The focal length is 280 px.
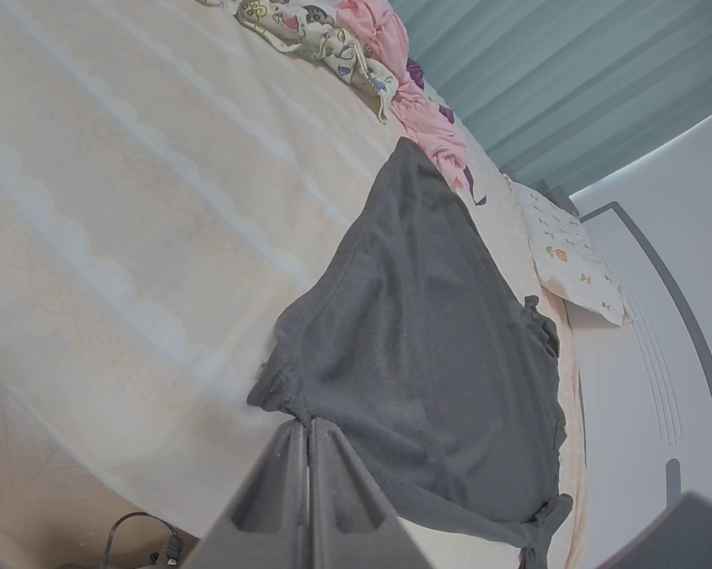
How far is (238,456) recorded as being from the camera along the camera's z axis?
103mm

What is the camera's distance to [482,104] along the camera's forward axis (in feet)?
4.269

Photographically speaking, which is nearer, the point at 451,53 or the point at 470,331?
the point at 470,331

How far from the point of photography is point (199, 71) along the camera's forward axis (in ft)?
0.548

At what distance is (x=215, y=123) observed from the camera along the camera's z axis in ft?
0.526

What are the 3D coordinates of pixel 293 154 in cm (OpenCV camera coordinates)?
(-4.8, -10.4, 20.3)

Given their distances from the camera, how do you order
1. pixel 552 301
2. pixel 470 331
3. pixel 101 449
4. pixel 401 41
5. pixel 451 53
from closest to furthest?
pixel 101 449 < pixel 470 331 < pixel 401 41 < pixel 552 301 < pixel 451 53

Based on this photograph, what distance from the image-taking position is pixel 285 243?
0.549 feet

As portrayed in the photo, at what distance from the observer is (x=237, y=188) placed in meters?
0.155

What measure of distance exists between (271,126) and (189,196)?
0.110m

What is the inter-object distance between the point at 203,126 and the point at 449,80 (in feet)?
5.274

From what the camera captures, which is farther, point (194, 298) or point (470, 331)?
point (470, 331)

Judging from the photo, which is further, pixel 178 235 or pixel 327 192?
pixel 327 192

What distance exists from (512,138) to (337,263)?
1.704 metres

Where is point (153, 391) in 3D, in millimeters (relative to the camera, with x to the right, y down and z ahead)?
(-81, 44, 88)

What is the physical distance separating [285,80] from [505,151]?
162.8 cm

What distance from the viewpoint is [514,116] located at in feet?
4.223

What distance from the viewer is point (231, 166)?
158 millimetres

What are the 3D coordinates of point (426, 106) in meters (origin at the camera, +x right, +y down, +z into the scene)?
(0.128, -0.297, 0.417)

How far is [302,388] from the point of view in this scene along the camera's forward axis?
121 mm

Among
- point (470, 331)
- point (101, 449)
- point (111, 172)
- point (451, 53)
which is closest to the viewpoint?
point (101, 449)

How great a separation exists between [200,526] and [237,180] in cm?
19.4

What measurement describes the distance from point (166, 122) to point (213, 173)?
0.050m
